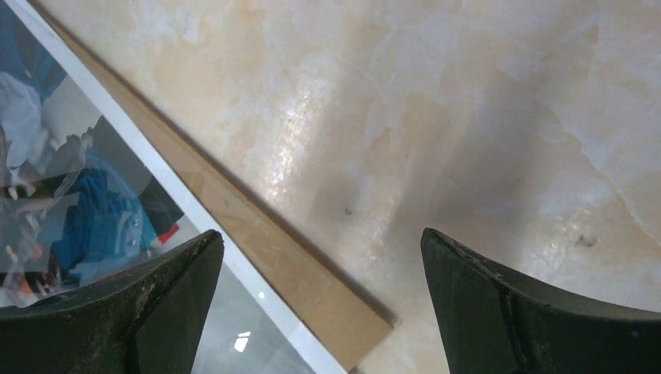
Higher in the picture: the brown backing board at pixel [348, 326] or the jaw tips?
the jaw tips
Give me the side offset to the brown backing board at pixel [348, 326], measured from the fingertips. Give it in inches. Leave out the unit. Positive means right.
+0.5
